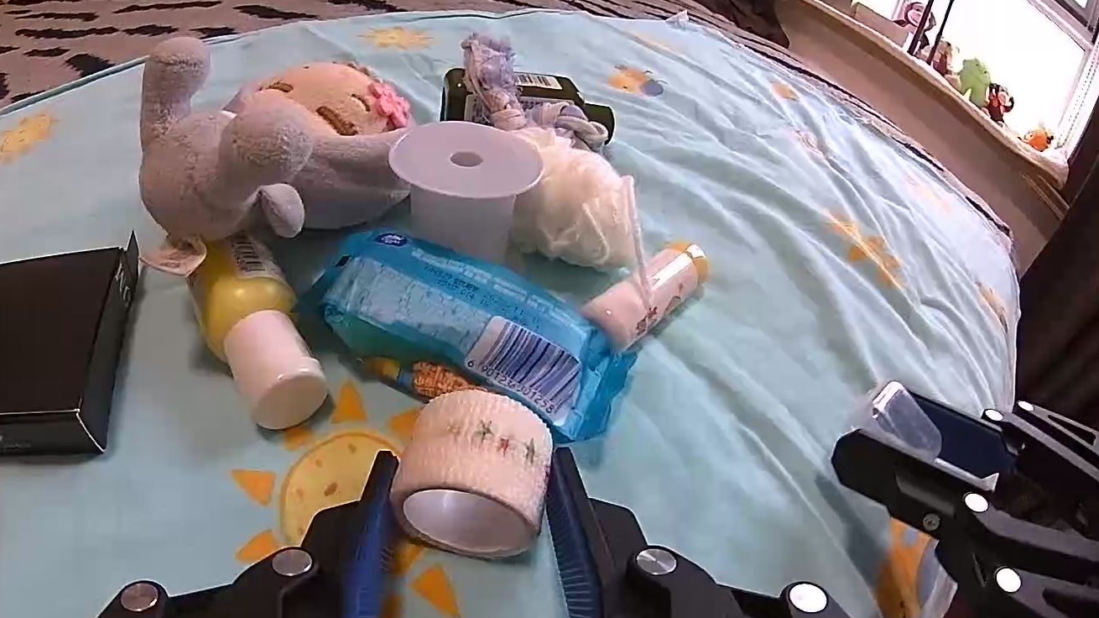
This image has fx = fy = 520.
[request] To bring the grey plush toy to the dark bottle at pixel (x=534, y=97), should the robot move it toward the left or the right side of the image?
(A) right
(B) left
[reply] A
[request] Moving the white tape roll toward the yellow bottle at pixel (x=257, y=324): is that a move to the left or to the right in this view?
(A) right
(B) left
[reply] B
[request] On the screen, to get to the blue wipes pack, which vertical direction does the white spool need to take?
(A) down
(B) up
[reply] A
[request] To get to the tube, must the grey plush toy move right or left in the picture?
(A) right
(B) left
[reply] A
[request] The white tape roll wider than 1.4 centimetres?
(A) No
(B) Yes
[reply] B
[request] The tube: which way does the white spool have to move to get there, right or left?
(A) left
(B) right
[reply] B
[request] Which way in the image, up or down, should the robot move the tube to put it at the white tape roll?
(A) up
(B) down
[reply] B
